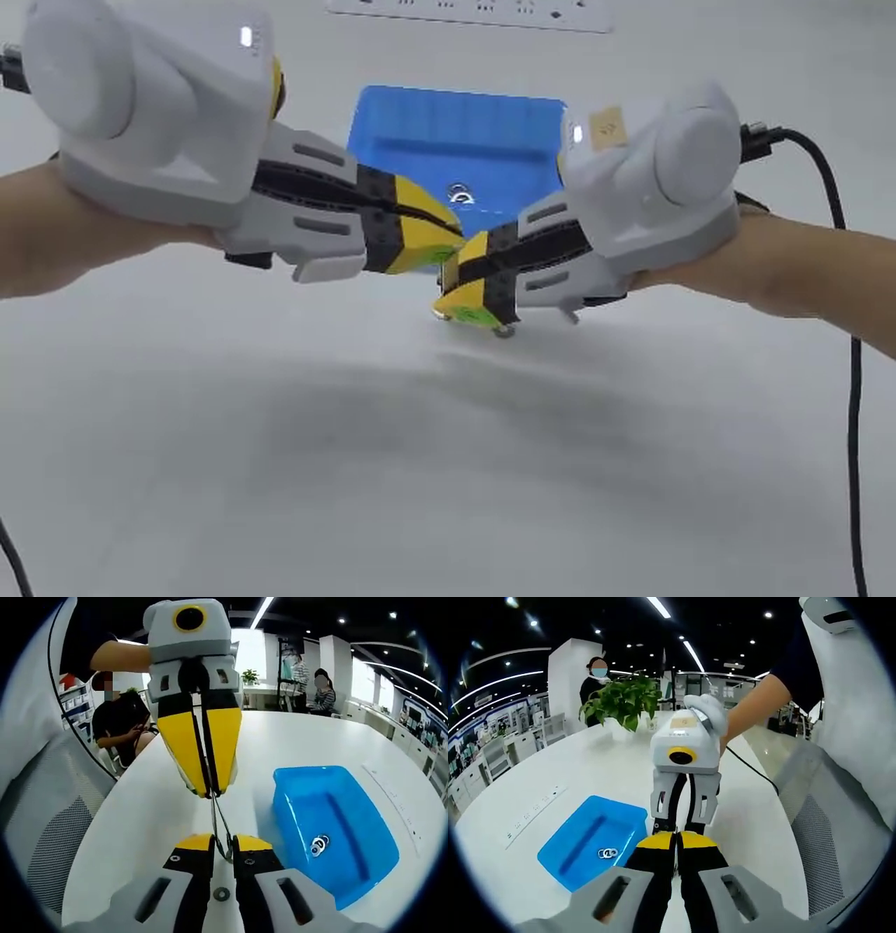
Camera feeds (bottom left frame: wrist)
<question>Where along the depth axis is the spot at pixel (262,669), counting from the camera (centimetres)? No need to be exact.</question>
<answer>337 cm.</answer>
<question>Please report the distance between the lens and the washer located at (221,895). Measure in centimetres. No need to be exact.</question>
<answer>10 cm.</answer>
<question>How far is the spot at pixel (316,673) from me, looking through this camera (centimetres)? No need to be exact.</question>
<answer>146 cm.</answer>
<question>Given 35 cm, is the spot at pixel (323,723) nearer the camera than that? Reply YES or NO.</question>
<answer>NO.</answer>
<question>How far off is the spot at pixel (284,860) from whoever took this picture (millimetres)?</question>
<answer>125 mm.</answer>
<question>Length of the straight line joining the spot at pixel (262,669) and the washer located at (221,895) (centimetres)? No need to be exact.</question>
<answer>450 cm.</answer>
